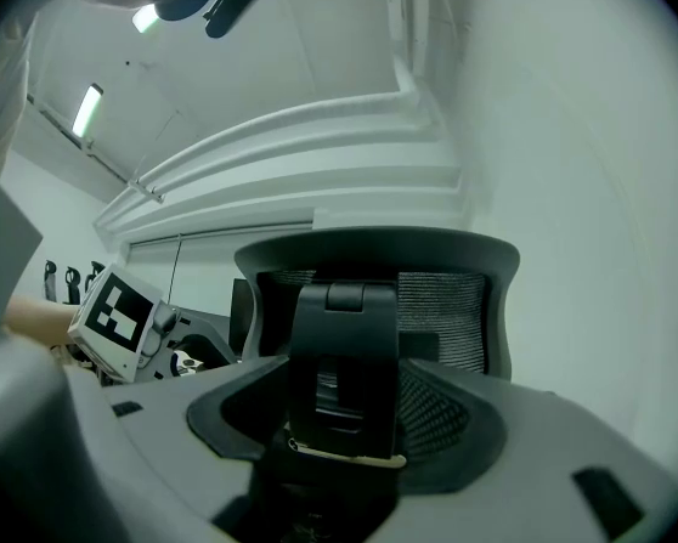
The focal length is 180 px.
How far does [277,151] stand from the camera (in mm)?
1018

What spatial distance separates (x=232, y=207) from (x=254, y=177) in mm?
355

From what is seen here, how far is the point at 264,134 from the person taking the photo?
3.042 ft

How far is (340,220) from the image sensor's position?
3.874ft

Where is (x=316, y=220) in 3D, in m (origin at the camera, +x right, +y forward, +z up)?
(-0.151, 1.208, 0.344)

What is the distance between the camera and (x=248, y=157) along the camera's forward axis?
1053 mm

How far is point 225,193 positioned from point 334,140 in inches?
42.71

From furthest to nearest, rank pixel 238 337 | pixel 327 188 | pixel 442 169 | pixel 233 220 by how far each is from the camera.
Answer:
pixel 233 220 → pixel 327 188 → pixel 442 169 → pixel 238 337

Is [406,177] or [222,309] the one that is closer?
[406,177]

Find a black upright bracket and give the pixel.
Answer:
(343,355)

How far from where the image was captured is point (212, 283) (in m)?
1.579

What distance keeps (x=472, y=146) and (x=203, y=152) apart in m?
1.732

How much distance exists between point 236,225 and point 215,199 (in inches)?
12.36

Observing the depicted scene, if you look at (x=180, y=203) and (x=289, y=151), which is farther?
(x=180, y=203)

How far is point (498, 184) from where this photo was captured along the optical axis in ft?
2.239

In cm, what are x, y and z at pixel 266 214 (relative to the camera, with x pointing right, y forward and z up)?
(-60.8, 145.4, 48.3)

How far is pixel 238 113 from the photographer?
1.556 metres

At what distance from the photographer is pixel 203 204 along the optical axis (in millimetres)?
1531
